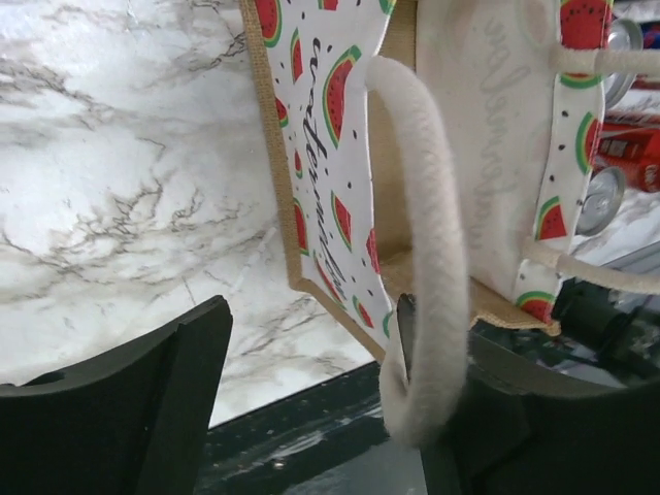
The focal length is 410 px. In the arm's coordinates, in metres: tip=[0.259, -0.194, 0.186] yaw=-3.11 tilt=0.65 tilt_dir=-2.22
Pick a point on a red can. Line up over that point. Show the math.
Red can: at (629, 146)
Going straight down, the gripper lands at: (220, 199)
Error right in the picture ≈ 0.323 m
Error up in the picture ≈ 0.028 m
Picture right, in the arm's axes = (cos(yaw), sin(yaw)) = (cos(-3.11), sin(-3.11)) = (-1.000, -0.032)
Picture up, in the arm's axes = (-sin(yaw), cos(yaw)) = (0.032, -1.000)
Move = error right · picture right + error up · picture up = 0.323 · (-1.000, -0.032) + 0.028 · (0.032, -1.000) = (-0.322, -0.038) m
Target = tip + move = (0.259, -0.194) + (-0.322, -0.038) = (-0.063, -0.232) m
Length of the move = √((-0.322)² + (-0.038)²) = 0.324 m
Already lined up (within 0.02 m)? 0.324 ≥ 0.02, so no
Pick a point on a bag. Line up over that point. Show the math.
Bag: at (519, 195)
Going straight down, the gripper lands at: (220, 199)
Error right in the picture ≈ 0.161 m
Error up in the picture ≈ 0.011 m
Picture right, in the arm's axes = (cos(yaw), sin(yaw)) = (cos(-3.11), sin(-3.11)) = (-1.000, -0.032)
Picture up, in the arm's axes = (-sin(yaw), cos(yaw)) = (0.032, -1.000)
Move = error right · picture right + error up · picture up = 0.161 · (-1.000, -0.032) + 0.011 · (0.032, -1.000) = (-0.161, -0.016) m
Target = tip + move = (0.259, -0.194) + (-0.161, -0.016) = (0.098, -0.210) m
Length of the move = √((-0.161)² + (-0.016)²) = 0.162 m
Already lined up (within 0.02 m)? 0.162 ≥ 0.02, so no
